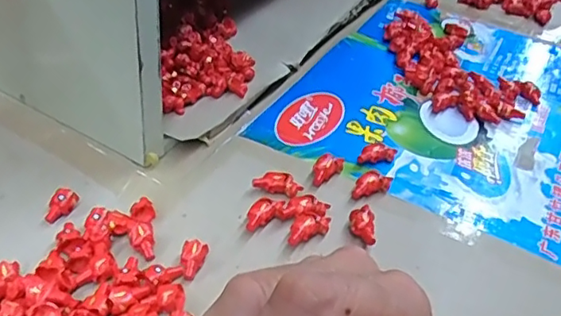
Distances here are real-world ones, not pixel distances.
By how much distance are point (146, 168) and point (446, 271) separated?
24.5cm

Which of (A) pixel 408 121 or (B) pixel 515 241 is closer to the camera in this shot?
(B) pixel 515 241

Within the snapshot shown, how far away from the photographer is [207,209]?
41.5 centimetres

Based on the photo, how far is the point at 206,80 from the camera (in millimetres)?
497

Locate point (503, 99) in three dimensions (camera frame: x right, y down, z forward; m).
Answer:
(0.230, -0.060, 0.566)

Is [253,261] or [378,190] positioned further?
[378,190]

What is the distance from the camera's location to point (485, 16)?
2.470 ft

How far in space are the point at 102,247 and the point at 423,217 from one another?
23.7cm

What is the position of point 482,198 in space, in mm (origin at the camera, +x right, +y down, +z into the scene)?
(166, 34, 452)

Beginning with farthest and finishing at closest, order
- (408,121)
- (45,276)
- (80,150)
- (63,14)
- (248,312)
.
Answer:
(408,121)
(80,150)
(63,14)
(45,276)
(248,312)

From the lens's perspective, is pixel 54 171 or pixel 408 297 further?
pixel 54 171

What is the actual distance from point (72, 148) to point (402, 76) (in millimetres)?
343

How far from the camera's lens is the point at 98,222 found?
383 mm

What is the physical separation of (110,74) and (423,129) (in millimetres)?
288

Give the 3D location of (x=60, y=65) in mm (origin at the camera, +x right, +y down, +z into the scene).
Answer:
(-177, -75, 443)

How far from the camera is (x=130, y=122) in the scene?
1.398 ft

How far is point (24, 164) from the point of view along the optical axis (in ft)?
1.426

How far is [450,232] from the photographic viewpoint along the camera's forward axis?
1.373 ft

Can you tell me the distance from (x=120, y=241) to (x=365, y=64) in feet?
1.143

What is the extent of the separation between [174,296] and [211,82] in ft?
0.738

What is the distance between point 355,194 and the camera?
0.432 metres

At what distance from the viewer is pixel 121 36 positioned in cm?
38.4

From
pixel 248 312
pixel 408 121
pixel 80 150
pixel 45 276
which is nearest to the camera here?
pixel 248 312
